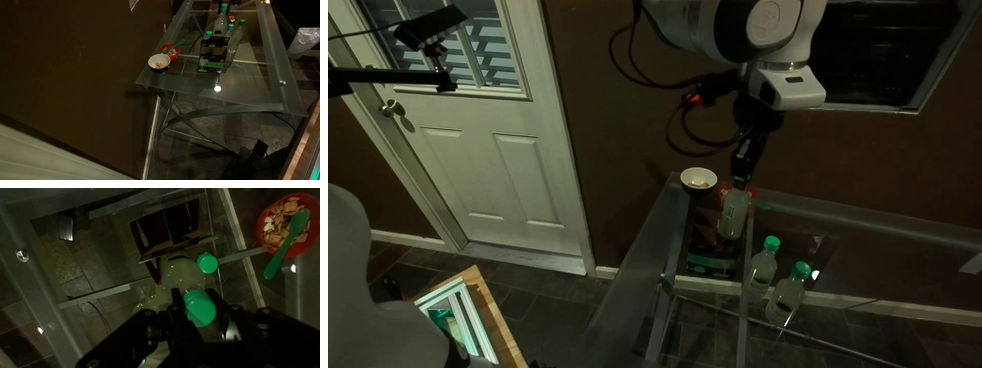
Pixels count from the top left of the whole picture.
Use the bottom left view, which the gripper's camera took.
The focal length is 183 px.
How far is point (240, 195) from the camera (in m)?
0.393
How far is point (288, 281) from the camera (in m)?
0.461
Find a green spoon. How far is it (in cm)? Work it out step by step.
Position in the image: (285, 245)
Opposite edges: (268, 279), (306, 208)
Size in pixels = sqrt((306 - 268)^2 + (279 - 208)^2) = 81 px
True size: about 15.6 cm
Distance = focal length * true size / size in pixels = 183 * 15.6 / 81 = 35.2 cm
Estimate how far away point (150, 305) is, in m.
0.326
